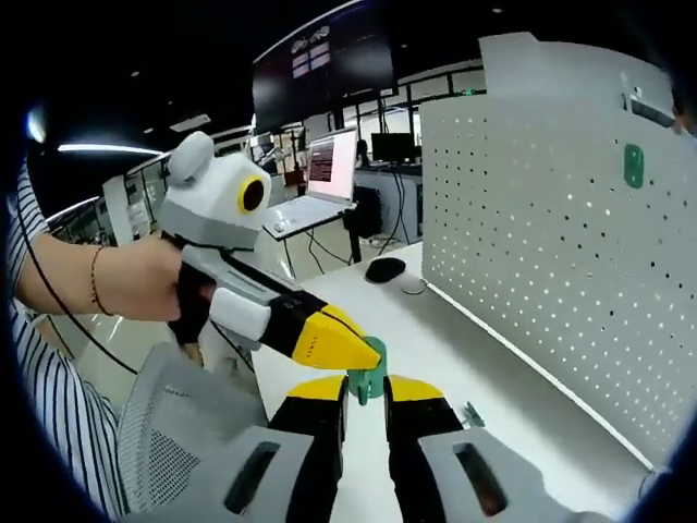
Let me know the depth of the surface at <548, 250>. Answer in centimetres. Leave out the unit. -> 21.8
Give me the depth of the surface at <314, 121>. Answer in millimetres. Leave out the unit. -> 4351
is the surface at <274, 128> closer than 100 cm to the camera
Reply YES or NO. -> YES
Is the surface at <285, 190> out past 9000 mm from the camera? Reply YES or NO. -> NO
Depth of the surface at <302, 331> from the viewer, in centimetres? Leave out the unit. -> 11.3
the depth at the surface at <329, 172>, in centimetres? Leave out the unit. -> 72.7
